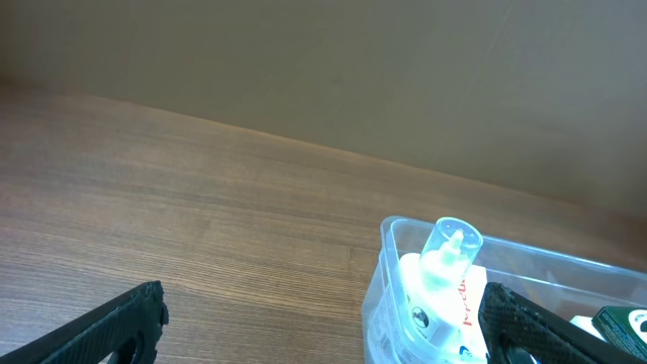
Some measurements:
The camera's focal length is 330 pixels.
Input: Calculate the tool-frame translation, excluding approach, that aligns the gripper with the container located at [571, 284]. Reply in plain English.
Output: The sideways and vertical offset from the gripper's axis to the container located at [571, 284] is 0.233 m to the right and 0.148 m down.
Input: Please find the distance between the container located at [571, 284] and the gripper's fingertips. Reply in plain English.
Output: The straight-line distance between the gripper tips and the container located at [571, 284] is 0.320 m.
